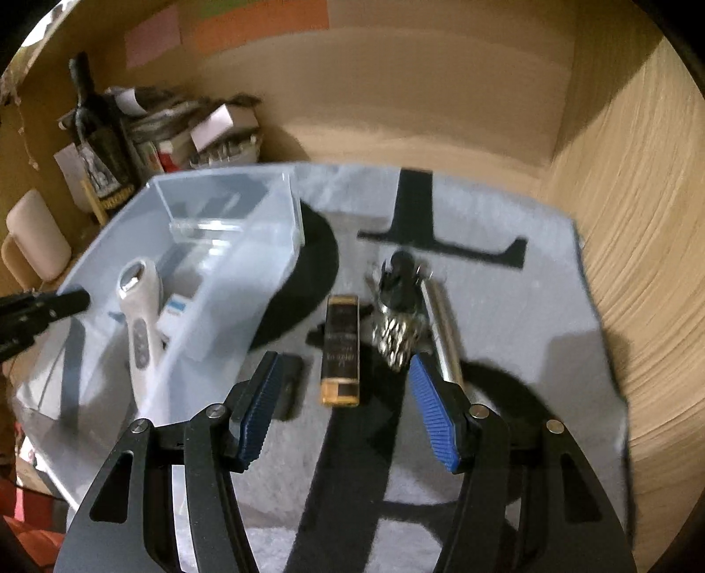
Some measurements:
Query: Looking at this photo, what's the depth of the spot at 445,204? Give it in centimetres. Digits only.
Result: 28
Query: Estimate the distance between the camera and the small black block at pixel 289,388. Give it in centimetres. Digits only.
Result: 16
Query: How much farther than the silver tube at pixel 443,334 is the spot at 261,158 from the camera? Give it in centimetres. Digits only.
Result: 21
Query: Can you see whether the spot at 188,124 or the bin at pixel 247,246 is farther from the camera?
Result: spot at 188,124
